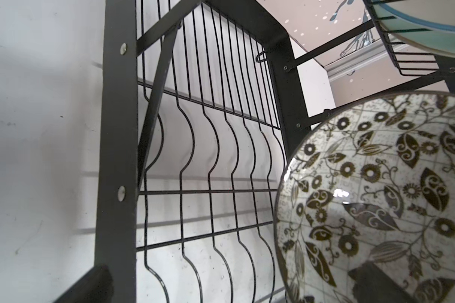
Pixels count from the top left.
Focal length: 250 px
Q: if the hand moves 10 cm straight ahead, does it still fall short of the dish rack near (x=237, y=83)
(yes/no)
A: Yes.
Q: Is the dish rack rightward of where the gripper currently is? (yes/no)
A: Yes.
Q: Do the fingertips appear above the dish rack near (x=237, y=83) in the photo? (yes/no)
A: No.
